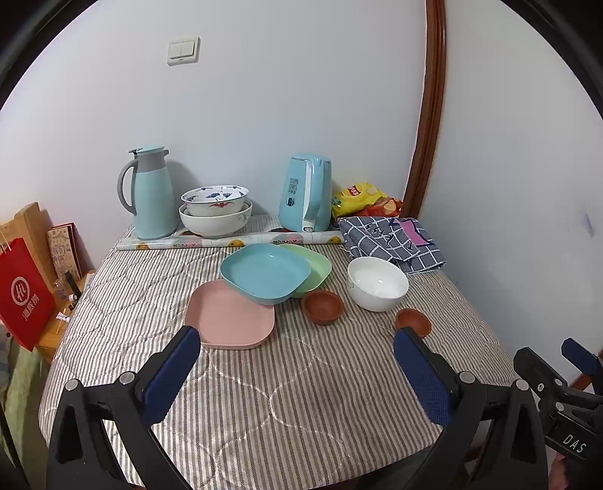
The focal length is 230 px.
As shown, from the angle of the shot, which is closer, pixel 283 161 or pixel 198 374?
pixel 198 374

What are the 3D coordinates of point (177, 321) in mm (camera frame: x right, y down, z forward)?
(-202, 100, 345)

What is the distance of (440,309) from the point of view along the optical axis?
432mm

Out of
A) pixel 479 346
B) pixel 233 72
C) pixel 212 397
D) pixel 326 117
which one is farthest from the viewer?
pixel 326 117

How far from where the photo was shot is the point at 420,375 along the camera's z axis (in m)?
0.079

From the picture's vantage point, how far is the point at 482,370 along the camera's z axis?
29.7cm

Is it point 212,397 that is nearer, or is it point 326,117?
point 212,397

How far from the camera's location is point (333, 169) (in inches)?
27.25

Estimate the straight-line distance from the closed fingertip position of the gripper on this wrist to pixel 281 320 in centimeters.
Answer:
25.9

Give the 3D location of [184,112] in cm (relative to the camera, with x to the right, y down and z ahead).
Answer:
(-31.6, -41.9, 49.1)

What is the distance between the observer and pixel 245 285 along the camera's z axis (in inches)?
15.30

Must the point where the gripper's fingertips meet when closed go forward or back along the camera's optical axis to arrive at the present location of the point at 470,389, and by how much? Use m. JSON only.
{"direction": "back", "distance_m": 0.075}

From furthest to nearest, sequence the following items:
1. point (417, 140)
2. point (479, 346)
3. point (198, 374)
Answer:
point (417, 140), point (479, 346), point (198, 374)

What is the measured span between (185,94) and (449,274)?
0.986 meters

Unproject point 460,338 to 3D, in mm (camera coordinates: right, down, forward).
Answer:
(326, 153, 362)

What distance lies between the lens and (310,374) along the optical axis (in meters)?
0.300

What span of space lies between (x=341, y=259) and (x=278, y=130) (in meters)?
0.409

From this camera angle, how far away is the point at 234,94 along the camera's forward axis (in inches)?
19.72

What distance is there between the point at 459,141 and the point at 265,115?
23.89 inches

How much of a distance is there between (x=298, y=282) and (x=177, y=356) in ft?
1.023

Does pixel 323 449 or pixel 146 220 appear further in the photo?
pixel 146 220

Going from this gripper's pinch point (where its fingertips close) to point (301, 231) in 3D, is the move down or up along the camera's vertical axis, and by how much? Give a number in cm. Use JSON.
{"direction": "up", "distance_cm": 11.6}

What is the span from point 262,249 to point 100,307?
14.24 inches

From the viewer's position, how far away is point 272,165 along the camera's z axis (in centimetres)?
64.4

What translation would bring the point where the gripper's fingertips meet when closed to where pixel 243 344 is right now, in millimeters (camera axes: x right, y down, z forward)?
(-76, 82, 178)

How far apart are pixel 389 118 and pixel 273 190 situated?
18.29 inches

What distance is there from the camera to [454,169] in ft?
1.900
